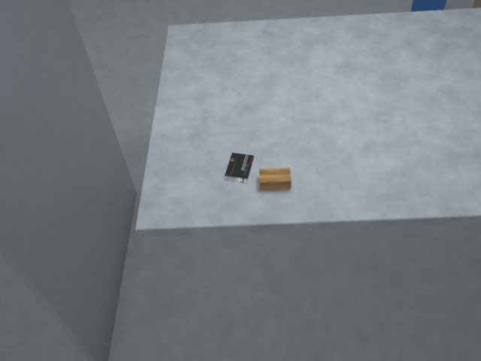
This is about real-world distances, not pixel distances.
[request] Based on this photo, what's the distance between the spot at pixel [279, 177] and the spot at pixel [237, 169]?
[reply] ~0.109 m
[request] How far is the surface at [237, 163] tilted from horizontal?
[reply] ~0 deg
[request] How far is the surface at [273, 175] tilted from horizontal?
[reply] ~0 deg
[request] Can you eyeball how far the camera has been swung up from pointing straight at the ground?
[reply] ~41 deg
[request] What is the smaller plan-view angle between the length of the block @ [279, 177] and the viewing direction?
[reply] ~86 deg
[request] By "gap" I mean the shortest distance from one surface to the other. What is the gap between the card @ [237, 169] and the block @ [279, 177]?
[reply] ~0.025 m
